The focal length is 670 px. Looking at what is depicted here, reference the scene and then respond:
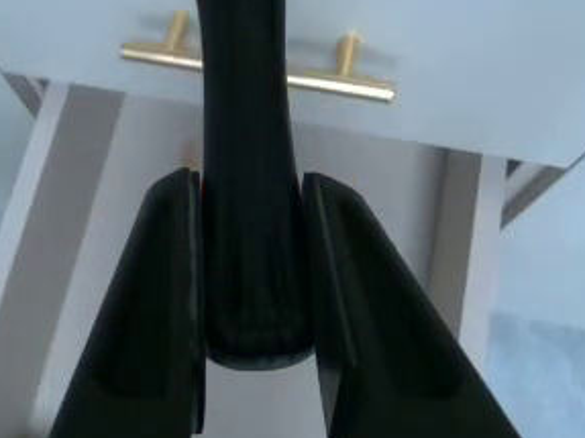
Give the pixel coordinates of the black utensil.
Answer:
(239, 72)

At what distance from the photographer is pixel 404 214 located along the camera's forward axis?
60.5 cm

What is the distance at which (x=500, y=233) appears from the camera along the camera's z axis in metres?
0.485

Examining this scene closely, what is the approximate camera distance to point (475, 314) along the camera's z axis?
0.462 m

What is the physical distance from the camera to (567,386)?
0.918 metres

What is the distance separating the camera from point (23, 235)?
461 mm
